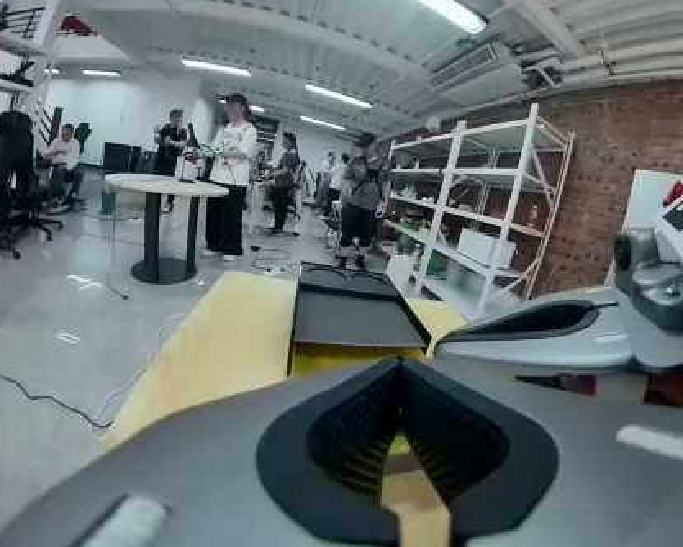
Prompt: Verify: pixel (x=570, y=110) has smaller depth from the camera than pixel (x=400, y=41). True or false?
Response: True.

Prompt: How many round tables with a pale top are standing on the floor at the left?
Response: One round table

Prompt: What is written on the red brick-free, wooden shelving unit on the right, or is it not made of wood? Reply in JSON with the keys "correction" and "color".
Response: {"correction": "The shelving unit does not look wooden; it looks like a painted metal rack, and no writing is readable on it", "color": "white"}

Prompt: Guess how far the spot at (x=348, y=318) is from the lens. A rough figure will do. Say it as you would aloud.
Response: Seventy-eight centimetres.

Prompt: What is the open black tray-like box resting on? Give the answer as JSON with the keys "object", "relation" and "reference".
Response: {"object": "open black box", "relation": "on", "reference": "light wood-coloured table"}

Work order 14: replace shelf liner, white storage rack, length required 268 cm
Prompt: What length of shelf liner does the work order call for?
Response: 268 cm

